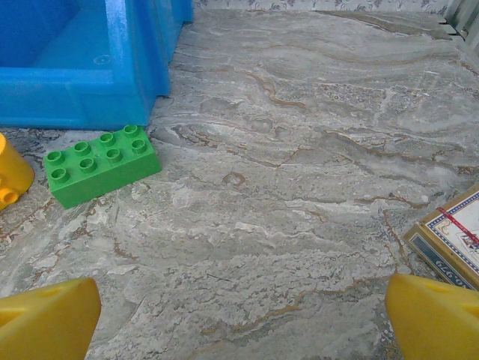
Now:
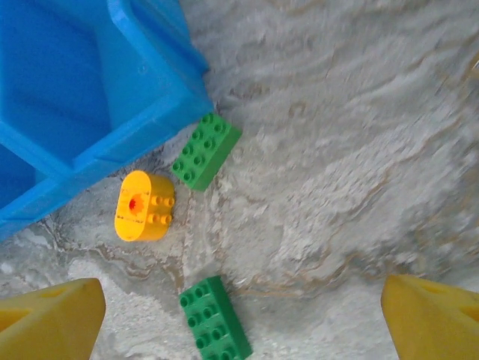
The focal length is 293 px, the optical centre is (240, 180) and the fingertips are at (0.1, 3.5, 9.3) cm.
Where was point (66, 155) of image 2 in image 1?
out of view
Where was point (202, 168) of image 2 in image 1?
[85, 175]
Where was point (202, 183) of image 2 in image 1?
[71, 195]
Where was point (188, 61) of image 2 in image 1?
[153, 74]
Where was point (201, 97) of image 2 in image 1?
[142, 100]
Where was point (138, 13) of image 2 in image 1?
out of view
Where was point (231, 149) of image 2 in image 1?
[136, 180]
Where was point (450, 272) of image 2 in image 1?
out of view
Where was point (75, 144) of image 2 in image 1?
out of view
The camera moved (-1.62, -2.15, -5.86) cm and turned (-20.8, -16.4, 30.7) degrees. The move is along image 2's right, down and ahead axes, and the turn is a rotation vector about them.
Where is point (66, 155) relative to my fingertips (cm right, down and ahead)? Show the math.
Match in image 1: out of view, so can't triangulate
Estimated depth ≈ 26.8 cm
Right of the camera = (x - centre x) * depth / focal length = (66 - 240) * 26.8 / 293 = -15.9 cm
Down from the camera = (y - centre y) * depth / focal length = (155 - 180) * 26.8 / 293 = -2.3 cm
Offset = (right, down, depth) - fingertips = (-15.9, -2.3, 26.8) - (0.1, 3.5, 9.3) = (-16.0, -5.8, 17.5) cm
Between the fingers? no
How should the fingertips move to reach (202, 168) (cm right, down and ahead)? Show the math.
Match in image 1: (85, 175)
Lens distortion: small
Without the rotation = (85, 175) rotated by (20.8, 16.4, -30.7) degrees = (166, 129)
Shift in y = 129 - 168 = -39 px
Pixels from centre = 129 - 180 = -51 px
Depth = (focal length * move down - pixels from centre * move ahead) / shift = (293 * (-2.15) - (-51) * (-5.86)) / (-39) = (-629.95 - 298.86) / (-39) = -928.81 / (-39) = 23.8 cm
Right of the camera = (x - centre x) * depth / focal length = (202 - 240) * 23.8 / 293 = -3.1 cm
Down from the camera = (y - centre y) * depth / focal length = (168 - 180) * 23.8 / 293 = -1.0 cm
Offset = (right, down, depth) - fingertips = (-3.1, -1.0, 23.8) - (0.1, 3.5, 9.3) = (-3.2, -4.5, 14.5) cm
Between the fingers? no
